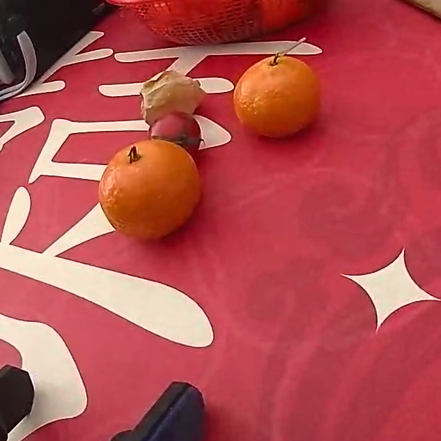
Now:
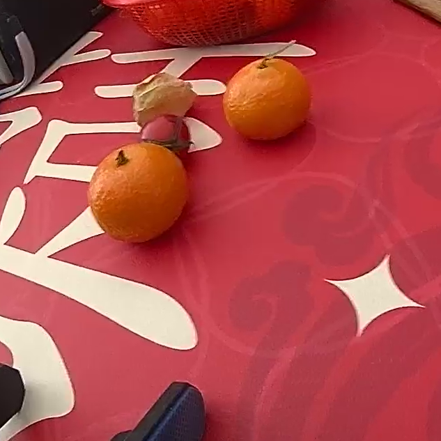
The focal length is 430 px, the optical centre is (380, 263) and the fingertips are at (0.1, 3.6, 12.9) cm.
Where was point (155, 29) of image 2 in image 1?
[160, 28]
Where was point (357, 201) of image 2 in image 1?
[371, 197]
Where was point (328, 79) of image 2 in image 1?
[336, 77]
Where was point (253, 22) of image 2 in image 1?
[259, 20]
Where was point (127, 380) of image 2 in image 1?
[142, 378]
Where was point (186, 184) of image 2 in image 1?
[198, 181]
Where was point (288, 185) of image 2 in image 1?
[301, 182]
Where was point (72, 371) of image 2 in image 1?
[84, 371]
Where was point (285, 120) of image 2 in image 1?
[297, 117]
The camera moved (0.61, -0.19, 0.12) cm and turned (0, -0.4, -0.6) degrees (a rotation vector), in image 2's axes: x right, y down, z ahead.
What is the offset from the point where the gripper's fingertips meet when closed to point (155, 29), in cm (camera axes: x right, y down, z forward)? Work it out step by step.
Match in image 1: (160, 28)
Lens distortion: too large to triangulate
Estimated depth ≈ 19.9 cm
Right of the camera ≈ -13.2 cm
Down from the camera ≈ -13.7 cm
Offset = (right, down, depth) − fingertips = (-13.2, -13.7, 19.9) − (0.1, 3.6, 12.9) = (-13.3, -17.3, 7.0) cm
Between the fingers? no
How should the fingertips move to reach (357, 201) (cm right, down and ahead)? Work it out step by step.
Match in image 1: (371, 197)
Lens distortion: small
Corrected for the turn = (371, 197) rotated by (0, 0.4, 0.6) degrees = (375, 197)
Disparity in x = 375 − 357 = 18 px
Pixels from centre = 375 − 380 = -5 px
Depth = (focal length × move right − pixels from centre × move ahead) / disparity = (430 × 0.61 − (-5) × 0.12) / 18 = (262.3 − (-0.6)) / 18 = 262.9 / 18 = 14.6 cm
Right of the camera = (x − centre x) × depth / focal length = (357 − 380) × 14.6 / 430 = -0.8 cm
Down from the camera = (y − centre y) × depth / focal length = (201 − 263) × 14.6 / 430 = -2.1 cm
Offset = (right, down, depth) − fingertips = (-0.8, -2.1, 14.6) − (0.1, 3.6, 12.9) = (-0.9, -5.7, 1.7) cm
Between the fingers? no
